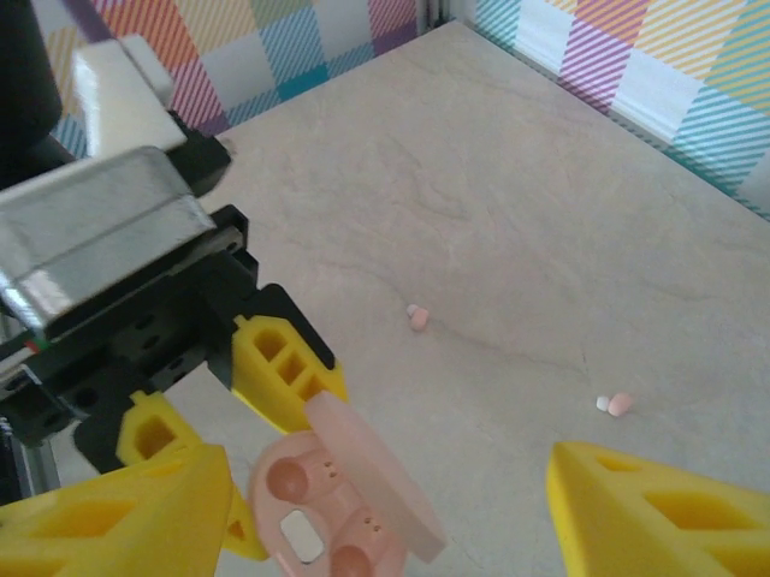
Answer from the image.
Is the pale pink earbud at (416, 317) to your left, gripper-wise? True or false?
False.
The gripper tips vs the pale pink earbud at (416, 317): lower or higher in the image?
Lower.
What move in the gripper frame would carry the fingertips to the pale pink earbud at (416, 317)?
Right by 3.2 centimetres, down by 15.0 centimetres and forward by 32.4 centimetres.
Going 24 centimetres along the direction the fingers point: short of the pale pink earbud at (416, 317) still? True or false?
True.
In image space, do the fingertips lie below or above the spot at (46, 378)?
Below.
